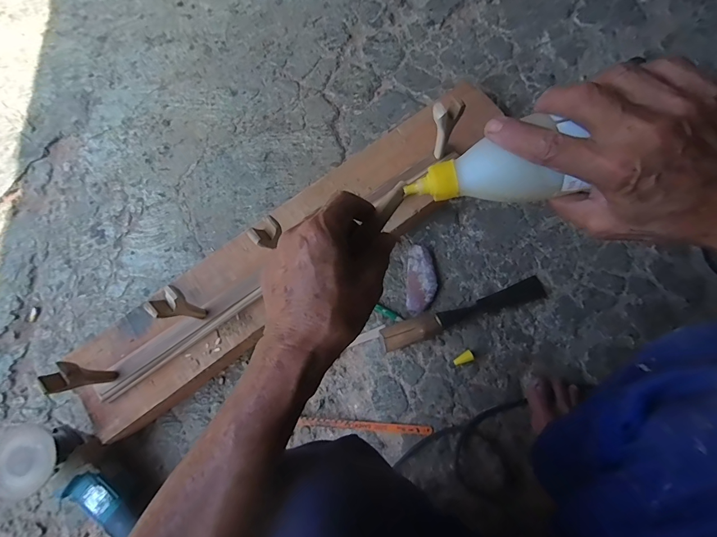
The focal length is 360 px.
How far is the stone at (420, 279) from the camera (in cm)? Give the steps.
Endpoints: (417, 244), (416, 315)
Actual size ≈ 12.3 cm
Size in pixels = √((417 - 416)² + (315 - 244)²) = 71 px
Distance from the camera = focal length · actual size / size in pixels = 360 · 12.3 / 71 = 62.4 cm
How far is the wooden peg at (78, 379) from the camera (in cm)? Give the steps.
Endpoints: (41, 387), (117, 371)
Actual size ≈ 10.1 cm
Size in pixels = √((117 - 41)² + (387 - 371)²) = 78 px
Distance from the camera = focal length · actual size / size in pixels = 360 · 10.1 / 78 = 46.6 cm
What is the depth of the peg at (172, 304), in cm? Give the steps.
Endpoints: (145, 310), (207, 311)
Actual size ≈ 8.3 cm
Size in pixels = √((207 - 145)² + (311 - 310)²) = 62 px
Distance from the camera = focal length · actual size / size in pixels = 360 · 8.3 / 62 = 48.2 cm
